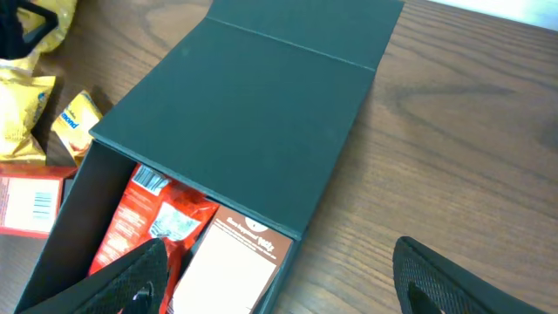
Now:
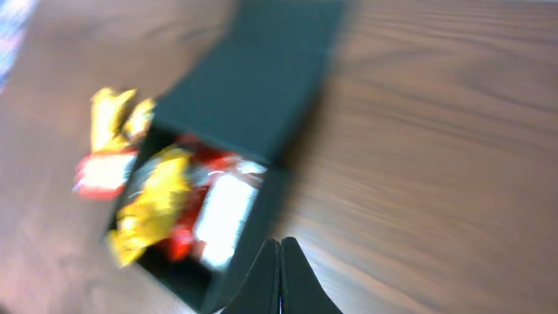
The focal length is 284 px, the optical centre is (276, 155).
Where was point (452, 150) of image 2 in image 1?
[516, 219]
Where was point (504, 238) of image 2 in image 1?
out of view
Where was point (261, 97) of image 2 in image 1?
[274, 125]
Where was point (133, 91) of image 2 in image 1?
[53, 79]
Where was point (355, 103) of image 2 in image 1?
[394, 142]
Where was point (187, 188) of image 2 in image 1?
hidden
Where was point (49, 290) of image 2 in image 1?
out of view
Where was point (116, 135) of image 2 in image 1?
[25, 143]
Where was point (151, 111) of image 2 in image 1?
[93, 128]
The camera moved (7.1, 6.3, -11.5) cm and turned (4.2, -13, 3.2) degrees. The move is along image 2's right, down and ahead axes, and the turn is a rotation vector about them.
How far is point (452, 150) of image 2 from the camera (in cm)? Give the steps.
Match in image 1: (516, 219)
Lens distortion: small
Corrected for the turn = (516, 219) rotated by (-4.2, 13, -3.2) degrees = (669, 243)
Parallax in x = 669 - 452 = 217 px
Pixels from centre = 669 - 276 = 393 px
Depth = (focal length * move right - pixels from centre * move ahead) / parallax = (284 * 7.1 - 393 * (-11.5)) / 217 = (2016.4 - (-4519.5)) / 217 = 6535.9 / 217 = 30.1 cm
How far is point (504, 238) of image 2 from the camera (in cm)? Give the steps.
Match in image 1: out of view, so can't triangulate
Depth: about 26.8 cm
